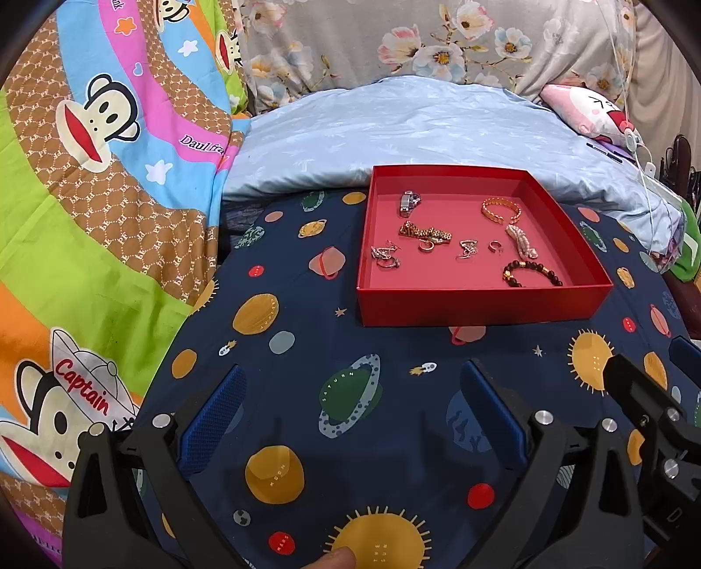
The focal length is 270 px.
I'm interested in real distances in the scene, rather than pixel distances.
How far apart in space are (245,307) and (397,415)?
0.19 metres

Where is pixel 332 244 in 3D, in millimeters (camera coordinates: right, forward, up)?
(-22, 323, 48)

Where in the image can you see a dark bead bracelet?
[531, 272]

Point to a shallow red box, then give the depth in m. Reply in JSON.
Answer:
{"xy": [482, 307], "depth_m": 0.196}

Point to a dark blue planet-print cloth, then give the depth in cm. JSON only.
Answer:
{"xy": [307, 350], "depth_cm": 22.6}

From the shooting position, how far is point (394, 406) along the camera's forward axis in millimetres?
183

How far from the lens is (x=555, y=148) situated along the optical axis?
1.429 feet

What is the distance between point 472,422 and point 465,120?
2.285 ft

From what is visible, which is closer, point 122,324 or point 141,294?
point 122,324

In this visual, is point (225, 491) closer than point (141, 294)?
Yes

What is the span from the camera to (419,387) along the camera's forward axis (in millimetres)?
190

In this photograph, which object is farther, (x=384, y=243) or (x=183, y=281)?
(x=183, y=281)

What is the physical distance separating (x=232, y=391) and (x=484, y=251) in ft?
0.93

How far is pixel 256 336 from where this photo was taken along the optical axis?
0.798 feet

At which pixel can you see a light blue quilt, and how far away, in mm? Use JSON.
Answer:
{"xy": [416, 127], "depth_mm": 509}

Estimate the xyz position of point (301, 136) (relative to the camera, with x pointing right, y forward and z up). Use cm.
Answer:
(-10.9, 52.8, 32.9)

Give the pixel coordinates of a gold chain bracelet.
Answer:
[500, 210]

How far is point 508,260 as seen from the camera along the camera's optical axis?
0.27m

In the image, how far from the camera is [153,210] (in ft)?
1.12

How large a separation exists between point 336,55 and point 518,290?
44.11 inches

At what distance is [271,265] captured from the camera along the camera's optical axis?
12.30 inches

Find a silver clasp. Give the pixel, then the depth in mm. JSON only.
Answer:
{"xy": [408, 202], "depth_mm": 338}

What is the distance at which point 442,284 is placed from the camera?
256 millimetres
